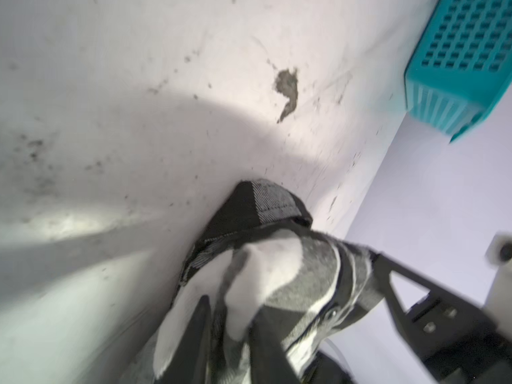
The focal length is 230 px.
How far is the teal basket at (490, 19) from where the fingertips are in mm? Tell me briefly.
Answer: Looks like 419 mm.
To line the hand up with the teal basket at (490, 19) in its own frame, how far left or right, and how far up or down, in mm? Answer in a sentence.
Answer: Move the gripper 309 mm to the right and 128 mm up.
